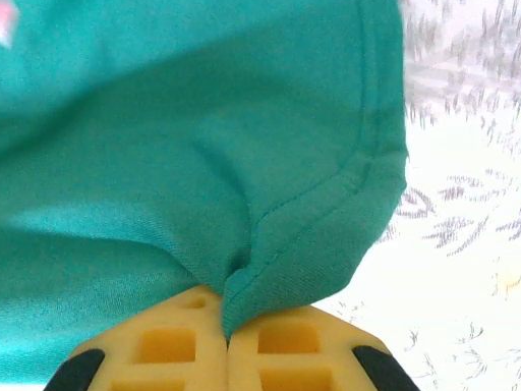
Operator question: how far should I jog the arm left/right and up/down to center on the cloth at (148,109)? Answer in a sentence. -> The gripper is lined up with the cloth once it moves 0.04 m to the left and 0.01 m up.
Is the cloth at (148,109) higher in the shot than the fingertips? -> Yes.
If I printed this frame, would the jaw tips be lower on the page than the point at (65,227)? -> Yes.
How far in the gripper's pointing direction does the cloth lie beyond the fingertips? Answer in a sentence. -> Projected onto the approach axis, the distance from the fingertips to the cloth comes to 0.12 m.
